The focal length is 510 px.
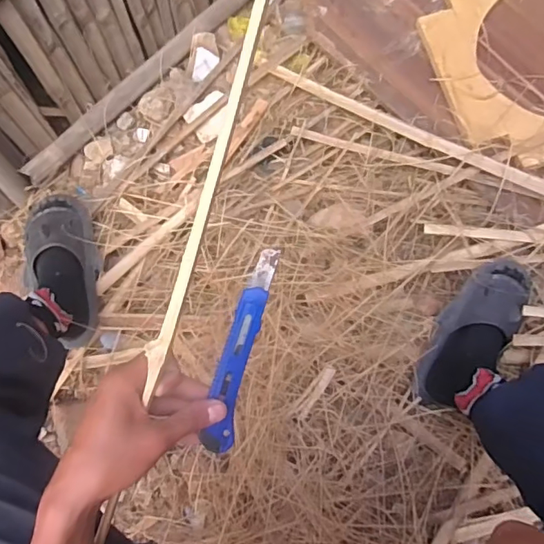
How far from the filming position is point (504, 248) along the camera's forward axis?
3.135 feet

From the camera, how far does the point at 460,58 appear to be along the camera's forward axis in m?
1.067

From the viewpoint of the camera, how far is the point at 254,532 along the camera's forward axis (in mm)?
813

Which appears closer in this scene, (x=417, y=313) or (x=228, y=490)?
(x=228, y=490)

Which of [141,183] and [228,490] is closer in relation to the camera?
[228,490]

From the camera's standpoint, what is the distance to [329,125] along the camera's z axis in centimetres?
105.5

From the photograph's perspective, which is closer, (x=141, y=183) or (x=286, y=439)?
(x=286, y=439)

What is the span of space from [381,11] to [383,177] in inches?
14.32

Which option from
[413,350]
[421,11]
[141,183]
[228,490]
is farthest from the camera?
[421,11]

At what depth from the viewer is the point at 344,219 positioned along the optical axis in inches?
39.25

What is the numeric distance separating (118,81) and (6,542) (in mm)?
908

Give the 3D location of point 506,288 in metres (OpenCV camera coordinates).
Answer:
(0.388, 0.032, 0.887)

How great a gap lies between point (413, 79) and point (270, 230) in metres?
0.439

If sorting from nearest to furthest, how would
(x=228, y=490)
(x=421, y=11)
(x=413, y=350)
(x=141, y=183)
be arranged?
(x=228, y=490) < (x=413, y=350) < (x=141, y=183) < (x=421, y=11)

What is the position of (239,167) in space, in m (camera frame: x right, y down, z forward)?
(-0.069, -0.203, 1.022)

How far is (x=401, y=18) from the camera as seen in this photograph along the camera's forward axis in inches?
44.39

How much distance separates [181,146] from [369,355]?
0.568m

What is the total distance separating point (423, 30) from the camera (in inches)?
42.94

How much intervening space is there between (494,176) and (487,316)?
0.270 m

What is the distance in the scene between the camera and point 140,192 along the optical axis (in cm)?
100.5

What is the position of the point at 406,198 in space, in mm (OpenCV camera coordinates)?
(246, -133, 985)

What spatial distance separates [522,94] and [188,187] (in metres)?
0.660

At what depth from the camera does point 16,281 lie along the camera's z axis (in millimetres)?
964
